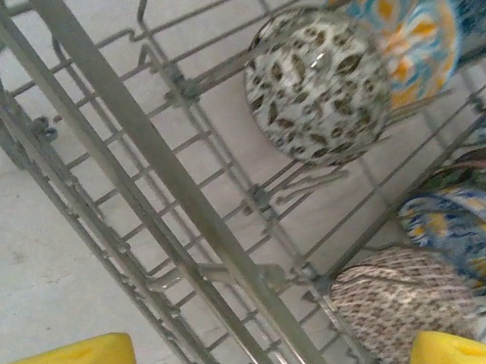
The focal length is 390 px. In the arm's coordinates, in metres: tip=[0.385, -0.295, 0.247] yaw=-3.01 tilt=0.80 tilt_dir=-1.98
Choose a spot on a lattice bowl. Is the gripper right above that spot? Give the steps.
Lattice bowl: pixel (402, 300)
Where the gripper would land: (131, 311)
Gap right in the picture ≈ 0.180 m
Gap up in the picture ≈ 0.005 m
Picture right, in the arm's axes = (cos(yaw), sin(yaw)) = (cos(-3.01), sin(-3.01)) = (-0.991, -0.131)
Picture up, in the arm's axes = (-sin(yaw), cos(yaw)) = (0.131, -0.991)
Move = gap right · picture right + gap up · picture up = 0.180 · (-0.991, -0.131) + 0.005 · (0.131, -0.991) = (-0.178, -0.029) m
New position = tip + move = (0.385, -0.295) + (-0.178, -0.029) = (0.207, -0.324) m
Length of the move = √((-0.178)² + (-0.029)²) = 0.180 m
Lined up (within 0.02 m)? 0.180 ≥ 0.02, so no
